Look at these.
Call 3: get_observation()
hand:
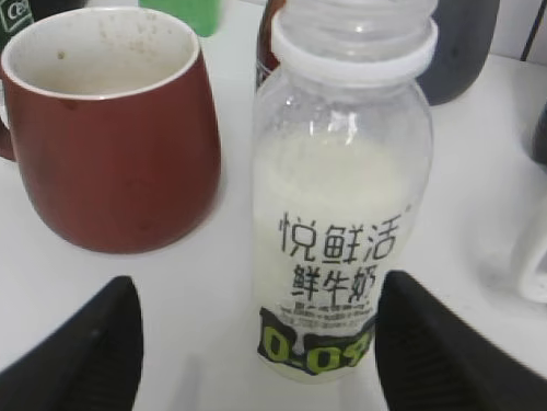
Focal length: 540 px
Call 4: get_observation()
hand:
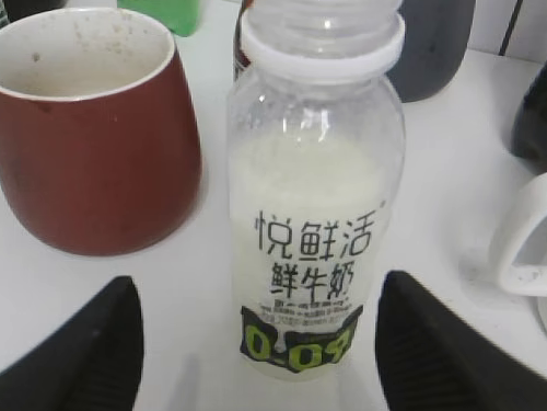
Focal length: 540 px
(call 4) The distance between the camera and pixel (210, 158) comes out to 11.6 inches.
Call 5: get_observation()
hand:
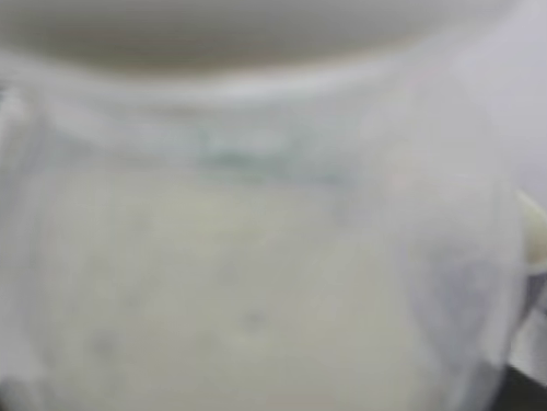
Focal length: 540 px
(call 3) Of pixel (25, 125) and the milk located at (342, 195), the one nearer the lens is the milk located at (342, 195).
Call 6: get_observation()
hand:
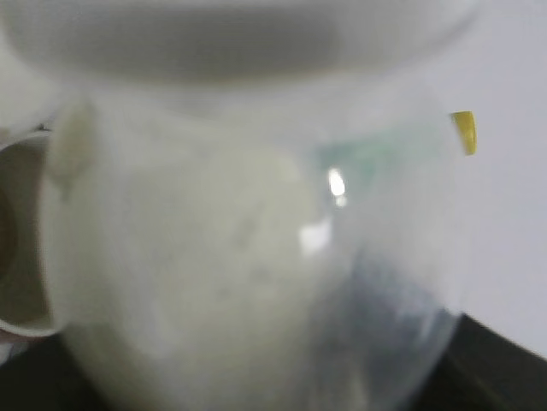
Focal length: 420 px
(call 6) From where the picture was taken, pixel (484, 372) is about 2.6 inches away.
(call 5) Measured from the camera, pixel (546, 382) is 13.0 inches away.
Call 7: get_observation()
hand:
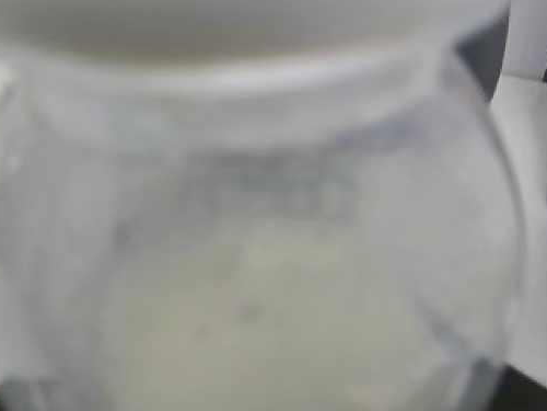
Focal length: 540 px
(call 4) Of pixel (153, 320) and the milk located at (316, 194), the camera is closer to the milk located at (316, 194).
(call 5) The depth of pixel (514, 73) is 12.4 inches.
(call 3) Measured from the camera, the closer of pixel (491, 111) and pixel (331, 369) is pixel (331, 369).
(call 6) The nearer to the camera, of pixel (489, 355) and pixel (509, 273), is pixel (489, 355).
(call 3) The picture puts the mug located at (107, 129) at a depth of 7.7 inches.
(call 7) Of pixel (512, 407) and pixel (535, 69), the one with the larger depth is pixel (535, 69).
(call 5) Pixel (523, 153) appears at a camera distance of 13.1 inches.
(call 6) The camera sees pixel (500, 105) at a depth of 11.9 inches.
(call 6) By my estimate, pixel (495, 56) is 11.9 inches from the camera.
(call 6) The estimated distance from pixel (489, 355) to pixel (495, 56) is 11.4 inches.
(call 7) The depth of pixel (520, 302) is 7.9 inches.
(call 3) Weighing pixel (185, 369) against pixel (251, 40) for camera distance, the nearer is pixel (185, 369).
